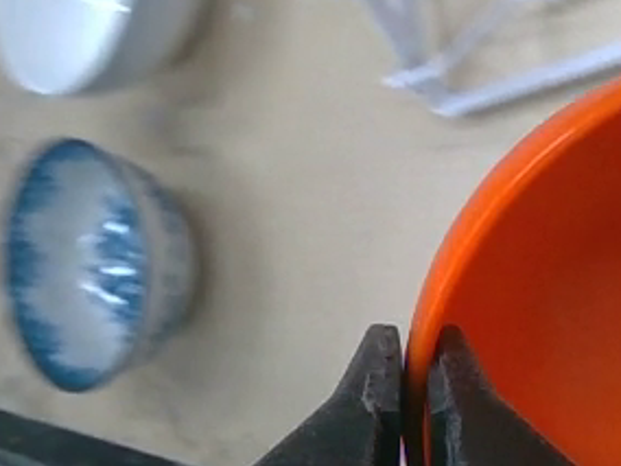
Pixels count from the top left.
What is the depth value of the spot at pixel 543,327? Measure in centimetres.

16.4 cm.

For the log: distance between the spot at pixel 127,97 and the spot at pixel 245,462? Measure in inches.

My estimate is 8.1 in.

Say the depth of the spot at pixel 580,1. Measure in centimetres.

The spot at pixel 580,1 sits about 29.5 cm away.

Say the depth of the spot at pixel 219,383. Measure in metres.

It's roughly 0.433 m from the lens.

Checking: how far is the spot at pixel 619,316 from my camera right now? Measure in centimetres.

It's 16.7 cm away.

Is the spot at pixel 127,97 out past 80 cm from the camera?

no

